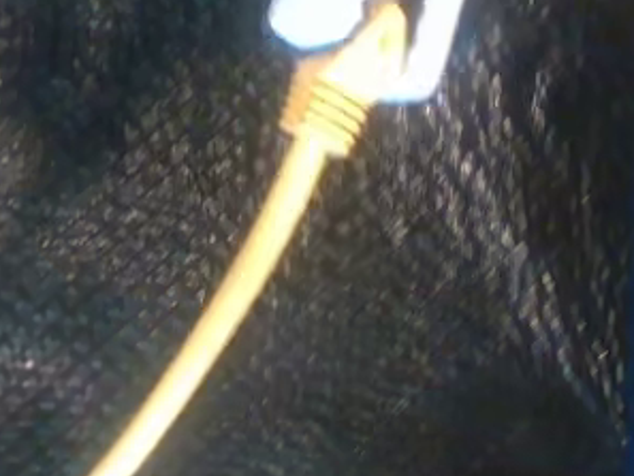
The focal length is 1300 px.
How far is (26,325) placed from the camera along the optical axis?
1.717 ft

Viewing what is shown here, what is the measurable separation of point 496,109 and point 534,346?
110 mm

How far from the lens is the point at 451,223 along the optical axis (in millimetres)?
587

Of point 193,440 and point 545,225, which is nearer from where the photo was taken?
point 193,440

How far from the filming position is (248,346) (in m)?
0.551

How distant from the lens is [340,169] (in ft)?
1.889

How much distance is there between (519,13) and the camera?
61.4 centimetres

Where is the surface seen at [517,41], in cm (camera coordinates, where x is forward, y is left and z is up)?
(61.1, -9.3, 9.2)

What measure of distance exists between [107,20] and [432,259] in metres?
0.177

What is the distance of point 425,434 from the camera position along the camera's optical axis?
0.569 m

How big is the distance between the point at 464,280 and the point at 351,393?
0.243 ft

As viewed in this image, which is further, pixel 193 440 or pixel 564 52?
pixel 564 52

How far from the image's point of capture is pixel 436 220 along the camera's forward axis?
58.5 centimetres

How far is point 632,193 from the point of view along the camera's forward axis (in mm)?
618

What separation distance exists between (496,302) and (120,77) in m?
0.194

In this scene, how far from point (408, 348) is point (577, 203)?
108 millimetres

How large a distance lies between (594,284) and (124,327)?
0.718 ft

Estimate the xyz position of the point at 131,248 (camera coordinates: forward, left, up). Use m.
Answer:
(0.542, 0.078, -0.004)

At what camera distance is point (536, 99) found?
0.609 meters

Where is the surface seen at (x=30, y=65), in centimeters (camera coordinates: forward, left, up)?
(54.1, 12.0, 7.3)
